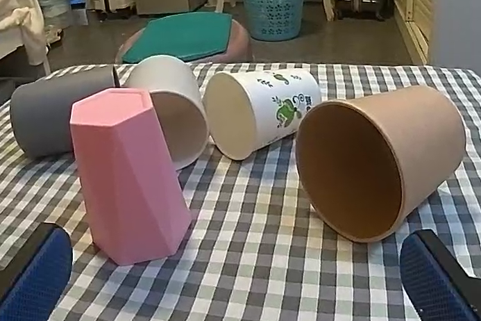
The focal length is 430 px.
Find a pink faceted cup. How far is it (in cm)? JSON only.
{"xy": [128, 174], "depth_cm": 22.6}
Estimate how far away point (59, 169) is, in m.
0.349
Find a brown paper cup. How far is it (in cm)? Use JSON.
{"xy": [377, 160], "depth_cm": 30.3}
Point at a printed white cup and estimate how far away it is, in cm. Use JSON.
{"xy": [264, 108], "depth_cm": 31.9}
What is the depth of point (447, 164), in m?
0.244
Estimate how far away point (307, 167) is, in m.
0.282
